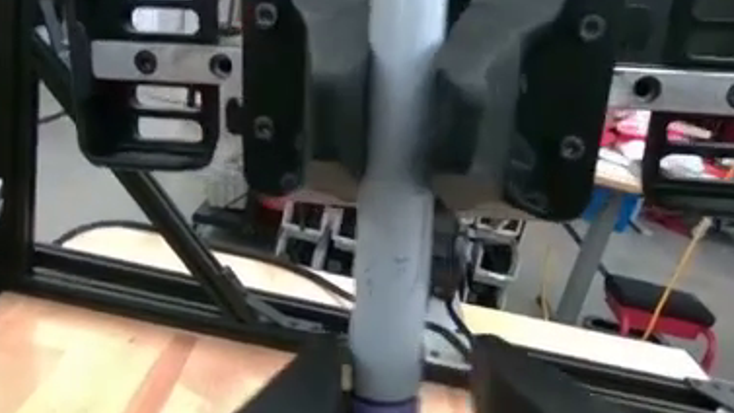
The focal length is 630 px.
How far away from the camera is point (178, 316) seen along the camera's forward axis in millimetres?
556

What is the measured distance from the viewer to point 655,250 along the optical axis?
3.976 metres

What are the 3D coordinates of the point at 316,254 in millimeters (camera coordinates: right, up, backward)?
(-181, -171, -2218)

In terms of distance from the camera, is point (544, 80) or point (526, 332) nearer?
point (544, 80)

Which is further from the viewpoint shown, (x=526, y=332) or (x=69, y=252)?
(x=526, y=332)

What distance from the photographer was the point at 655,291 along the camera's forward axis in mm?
2357

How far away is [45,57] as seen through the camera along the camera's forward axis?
48.5cm

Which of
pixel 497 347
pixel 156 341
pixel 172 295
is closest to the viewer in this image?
pixel 497 347

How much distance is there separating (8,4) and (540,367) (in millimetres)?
515

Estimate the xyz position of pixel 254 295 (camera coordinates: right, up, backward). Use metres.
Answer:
(-0.112, -0.088, -0.612)

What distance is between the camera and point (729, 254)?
429.6 centimetres

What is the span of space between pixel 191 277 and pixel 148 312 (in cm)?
6.1

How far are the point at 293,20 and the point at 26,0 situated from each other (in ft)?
1.441

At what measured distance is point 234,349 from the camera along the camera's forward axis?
1.793ft

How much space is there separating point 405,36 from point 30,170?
52.2 cm

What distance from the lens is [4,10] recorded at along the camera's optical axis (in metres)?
0.472

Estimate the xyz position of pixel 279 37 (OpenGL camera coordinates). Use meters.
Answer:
(-0.018, 0.034, -0.130)

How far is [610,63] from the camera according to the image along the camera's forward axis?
0.134m

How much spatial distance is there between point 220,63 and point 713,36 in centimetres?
12.1

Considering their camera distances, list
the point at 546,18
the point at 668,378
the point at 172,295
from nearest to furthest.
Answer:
the point at 546,18 → the point at 172,295 → the point at 668,378

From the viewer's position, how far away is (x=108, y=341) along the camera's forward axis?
0.515 metres

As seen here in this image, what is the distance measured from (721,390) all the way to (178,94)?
2.158 ft

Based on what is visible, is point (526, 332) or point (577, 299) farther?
point (577, 299)
